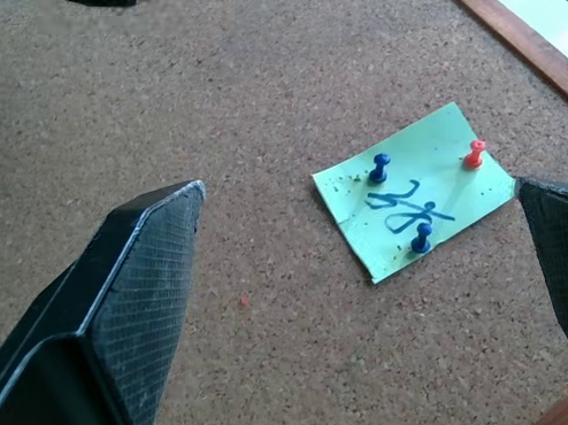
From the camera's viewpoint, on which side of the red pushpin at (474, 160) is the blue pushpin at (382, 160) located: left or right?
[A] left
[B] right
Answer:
A
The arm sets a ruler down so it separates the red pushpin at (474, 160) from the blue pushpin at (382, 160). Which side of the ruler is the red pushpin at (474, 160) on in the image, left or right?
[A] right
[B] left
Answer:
A
